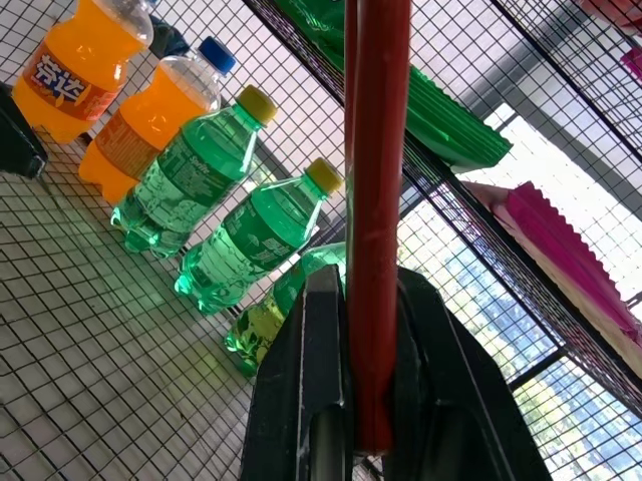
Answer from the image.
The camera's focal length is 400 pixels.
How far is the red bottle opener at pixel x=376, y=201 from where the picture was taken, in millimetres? That's 59 millimetres.
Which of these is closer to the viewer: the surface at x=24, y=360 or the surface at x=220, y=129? The surface at x=24, y=360, I think.
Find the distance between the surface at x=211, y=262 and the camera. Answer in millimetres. Roughly 297 millimetres.
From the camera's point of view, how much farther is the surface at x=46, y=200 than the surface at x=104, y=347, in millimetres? The surface at x=46, y=200 is farther by 47 millimetres.
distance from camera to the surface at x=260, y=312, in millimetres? 313 millimetres from the camera.
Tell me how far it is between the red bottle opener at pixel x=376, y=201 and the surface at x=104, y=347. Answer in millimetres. Best guess: 221 millimetres.
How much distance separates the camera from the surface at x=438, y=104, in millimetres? Looks like 133 millimetres.
